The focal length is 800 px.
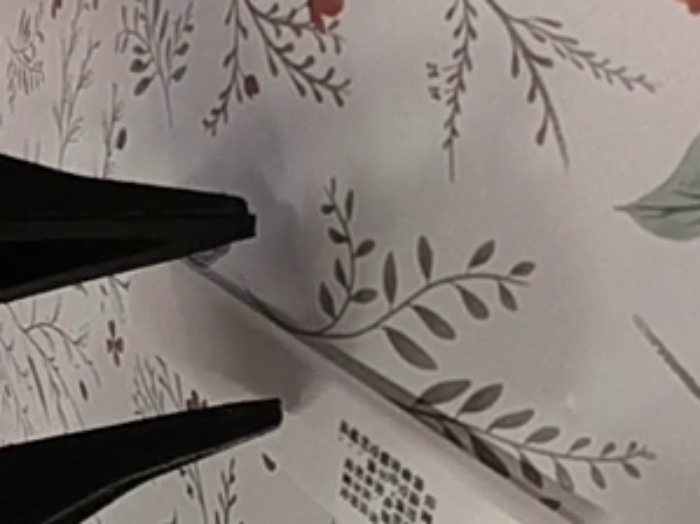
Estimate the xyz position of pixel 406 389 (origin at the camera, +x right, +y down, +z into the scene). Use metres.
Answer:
(0.010, 0.022, 0.138)

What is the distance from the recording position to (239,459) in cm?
18.6

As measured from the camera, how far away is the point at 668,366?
96mm

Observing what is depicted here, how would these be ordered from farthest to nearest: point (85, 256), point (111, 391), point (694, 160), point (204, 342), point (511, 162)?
point (111, 391), point (204, 342), point (85, 256), point (511, 162), point (694, 160)

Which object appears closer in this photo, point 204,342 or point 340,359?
point 340,359

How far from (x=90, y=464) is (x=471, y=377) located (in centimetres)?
6.4

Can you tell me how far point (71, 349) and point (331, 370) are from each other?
0.163m

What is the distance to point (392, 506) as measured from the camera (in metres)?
0.134

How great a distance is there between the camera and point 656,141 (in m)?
0.096

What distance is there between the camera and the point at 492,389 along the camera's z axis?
0.397 ft

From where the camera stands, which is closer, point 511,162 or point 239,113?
point 511,162

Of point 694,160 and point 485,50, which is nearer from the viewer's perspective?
point 694,160

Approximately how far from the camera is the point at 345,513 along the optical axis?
0.150 metres

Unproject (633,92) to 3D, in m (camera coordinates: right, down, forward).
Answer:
(0.036, -0.023, 0.098)

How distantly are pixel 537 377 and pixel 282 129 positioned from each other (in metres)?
0.077

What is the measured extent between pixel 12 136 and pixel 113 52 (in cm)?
12.8

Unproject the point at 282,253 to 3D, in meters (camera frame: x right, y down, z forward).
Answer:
(-0.014, -0.002, 0.165)

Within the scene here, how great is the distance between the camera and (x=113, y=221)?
5.55 inches

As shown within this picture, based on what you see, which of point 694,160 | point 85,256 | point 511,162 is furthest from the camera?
point 85,256

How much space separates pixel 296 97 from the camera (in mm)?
158

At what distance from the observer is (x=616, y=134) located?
3.97 inches

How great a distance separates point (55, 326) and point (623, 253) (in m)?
0.249
